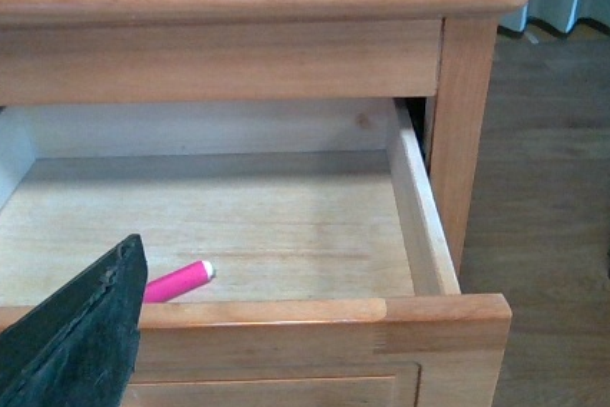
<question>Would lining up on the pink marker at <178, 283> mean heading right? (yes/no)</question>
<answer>No</answer>
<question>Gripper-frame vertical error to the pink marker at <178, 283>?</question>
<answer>Move 8.7 inches down.</answer>
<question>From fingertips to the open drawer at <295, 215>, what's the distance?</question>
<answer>I'd put it at 14.4 inches.</answer>
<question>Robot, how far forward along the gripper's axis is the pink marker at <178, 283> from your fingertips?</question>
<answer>It's 8.1 inches.</answer>
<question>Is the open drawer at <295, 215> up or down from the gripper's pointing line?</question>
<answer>The gripper should go down.</answer>
